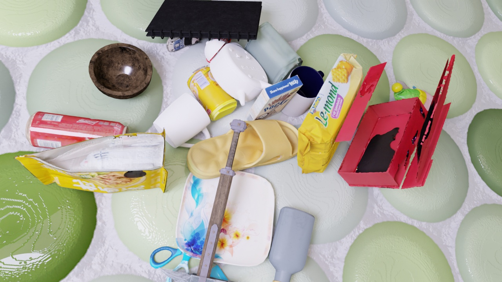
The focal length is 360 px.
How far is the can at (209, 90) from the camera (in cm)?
77.2
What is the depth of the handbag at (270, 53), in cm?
82.0
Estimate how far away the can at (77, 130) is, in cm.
68.0
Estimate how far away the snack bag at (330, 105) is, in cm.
76.2
